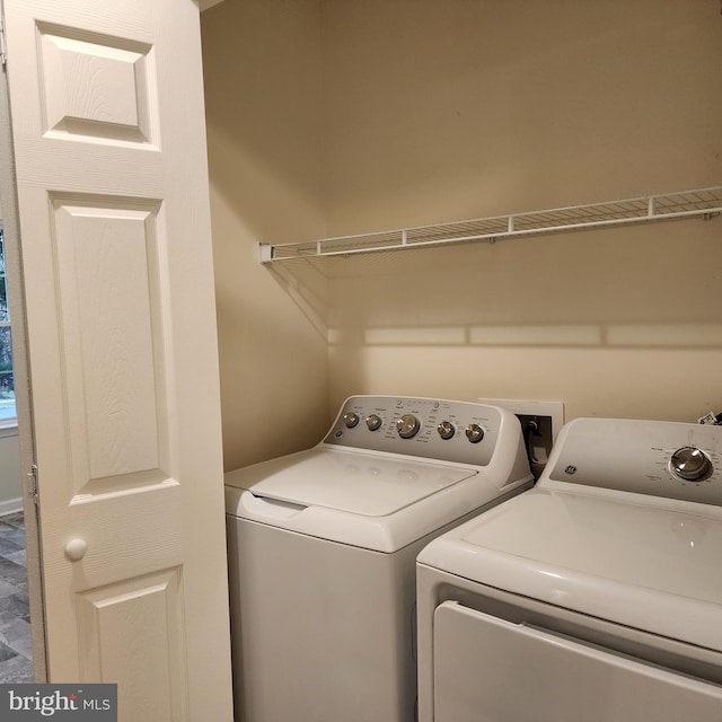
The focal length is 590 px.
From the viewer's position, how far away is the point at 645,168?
5.05 ft

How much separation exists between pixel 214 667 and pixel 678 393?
1.34 meters

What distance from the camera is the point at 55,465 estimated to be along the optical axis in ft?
3.84

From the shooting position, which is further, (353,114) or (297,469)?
(353,114)

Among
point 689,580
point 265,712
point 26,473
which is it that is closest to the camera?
point 689,580

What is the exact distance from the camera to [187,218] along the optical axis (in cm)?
131

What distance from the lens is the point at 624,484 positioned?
136 centimetres

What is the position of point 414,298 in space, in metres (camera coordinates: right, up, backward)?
(0.18, 0.21, -1.98)

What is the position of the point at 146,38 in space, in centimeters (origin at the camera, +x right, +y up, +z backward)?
(-45, 67, -123)

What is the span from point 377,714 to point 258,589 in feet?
1.29

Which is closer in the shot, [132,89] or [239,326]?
[132,89]

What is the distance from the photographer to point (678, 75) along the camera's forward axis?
1479 millimetres

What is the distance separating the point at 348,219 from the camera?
2127 mm

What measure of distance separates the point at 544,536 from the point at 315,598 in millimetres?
519

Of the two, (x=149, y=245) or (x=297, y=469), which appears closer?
(x=149, y=245)

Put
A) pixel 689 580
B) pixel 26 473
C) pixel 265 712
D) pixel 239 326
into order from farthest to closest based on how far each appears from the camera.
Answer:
pixel 239 326
pixel 265 712
pixel 26 473
pixel 689 580

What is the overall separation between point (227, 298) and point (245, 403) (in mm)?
336

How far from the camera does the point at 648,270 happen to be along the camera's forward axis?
1562 mm

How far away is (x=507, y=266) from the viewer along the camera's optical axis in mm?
1790

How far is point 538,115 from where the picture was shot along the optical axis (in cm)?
169

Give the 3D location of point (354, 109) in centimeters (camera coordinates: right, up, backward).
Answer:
(-2, 88, -208)

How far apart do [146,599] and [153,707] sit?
0.80ft

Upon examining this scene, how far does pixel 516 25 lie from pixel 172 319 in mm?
1304
